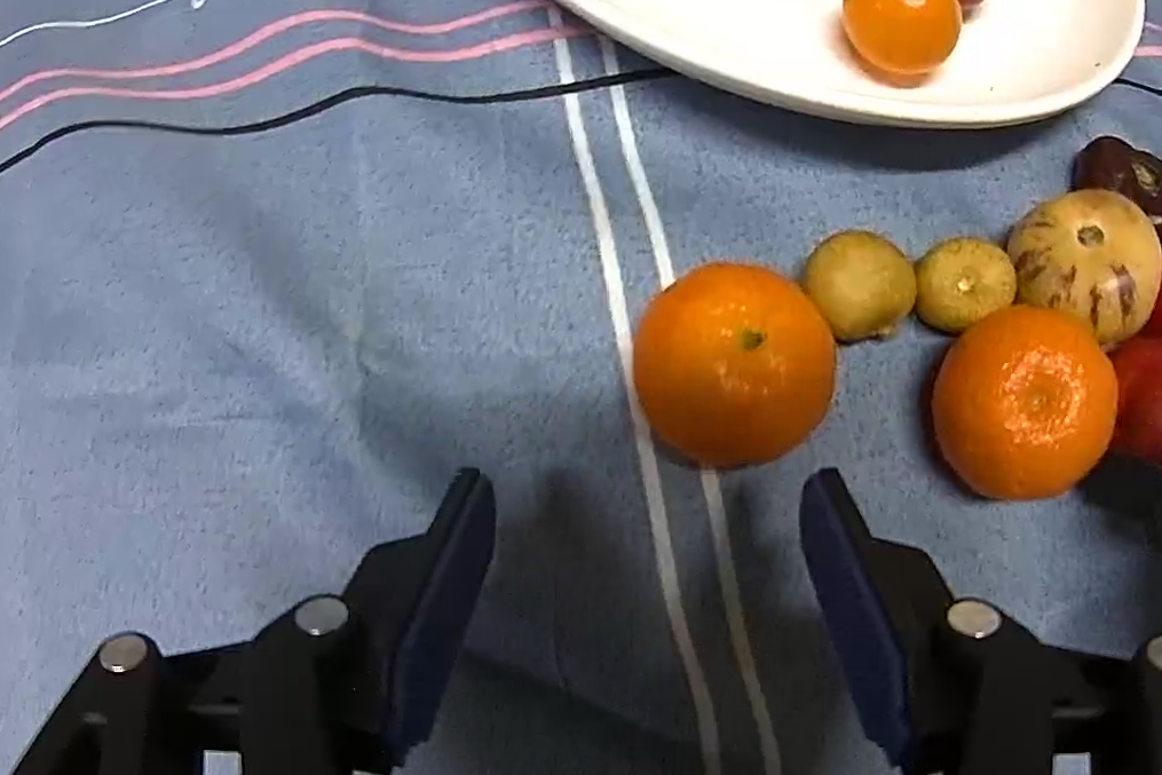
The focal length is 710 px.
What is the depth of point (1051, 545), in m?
0.15
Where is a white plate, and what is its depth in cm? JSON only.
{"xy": [1060, 22], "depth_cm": 20.6}
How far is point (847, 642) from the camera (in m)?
0.09
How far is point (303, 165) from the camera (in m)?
0.18
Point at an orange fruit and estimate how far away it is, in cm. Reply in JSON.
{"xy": [730, 353], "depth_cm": 13.6}
